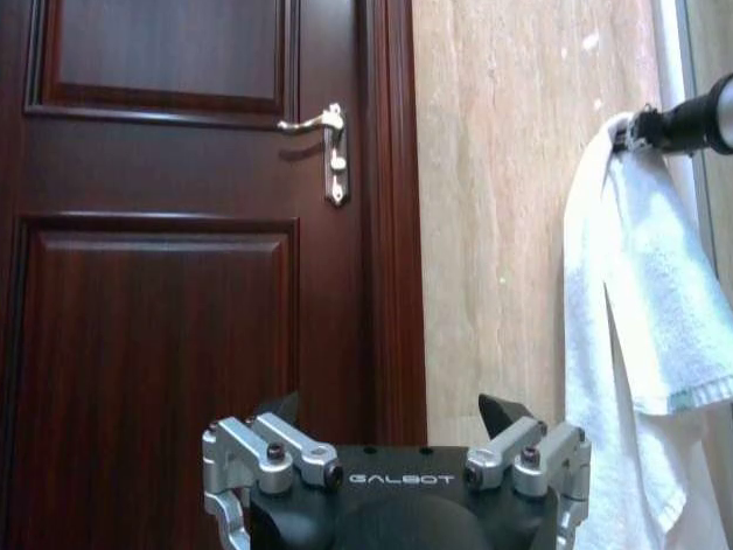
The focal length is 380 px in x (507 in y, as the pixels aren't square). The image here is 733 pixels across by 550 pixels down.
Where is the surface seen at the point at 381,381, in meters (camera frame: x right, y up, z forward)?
(0.022, -0.120, 0.574)

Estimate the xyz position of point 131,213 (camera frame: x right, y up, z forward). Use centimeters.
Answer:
(-37.7, 7.4, 61.7)

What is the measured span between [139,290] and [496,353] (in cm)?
56.7

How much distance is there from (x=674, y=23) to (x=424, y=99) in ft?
1.576

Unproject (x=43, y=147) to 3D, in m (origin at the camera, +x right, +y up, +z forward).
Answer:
(-0.506, 0.150, 0.607)

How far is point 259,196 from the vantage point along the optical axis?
25.87 inches

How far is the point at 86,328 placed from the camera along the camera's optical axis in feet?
1.924

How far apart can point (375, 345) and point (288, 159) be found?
28.9 centimetres

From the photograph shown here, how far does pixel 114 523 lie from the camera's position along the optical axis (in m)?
0.564

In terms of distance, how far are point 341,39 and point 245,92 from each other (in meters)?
0.195

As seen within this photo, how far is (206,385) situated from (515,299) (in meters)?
0.503

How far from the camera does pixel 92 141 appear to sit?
0.620 m

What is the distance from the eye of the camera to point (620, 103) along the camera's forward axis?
2.237ft

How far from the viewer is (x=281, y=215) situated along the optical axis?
0.660m

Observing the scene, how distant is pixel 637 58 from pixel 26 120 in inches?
41.05

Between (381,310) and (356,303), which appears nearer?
(381,310)

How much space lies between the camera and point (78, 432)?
56.9 centimetres

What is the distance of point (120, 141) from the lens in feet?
2.061

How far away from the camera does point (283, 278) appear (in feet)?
2.125
